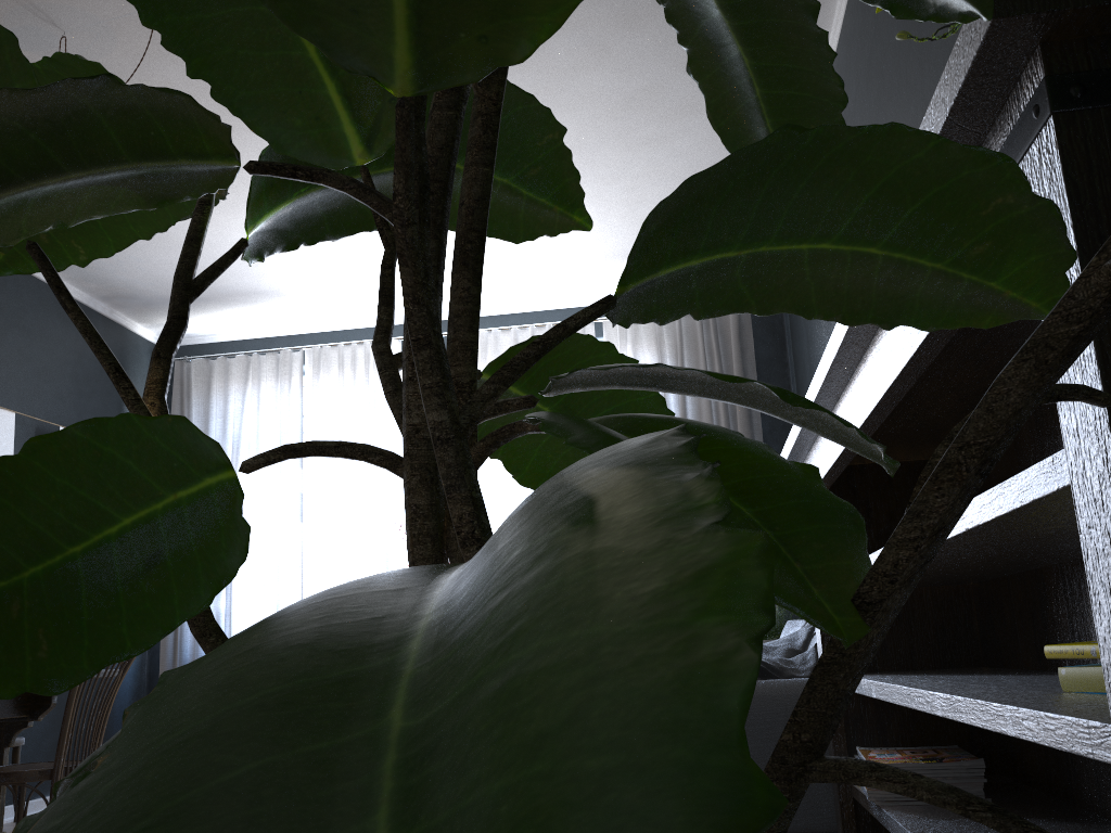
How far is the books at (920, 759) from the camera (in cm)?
204.3
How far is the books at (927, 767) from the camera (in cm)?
204.3
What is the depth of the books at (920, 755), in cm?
204.4
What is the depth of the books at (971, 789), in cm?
204.4
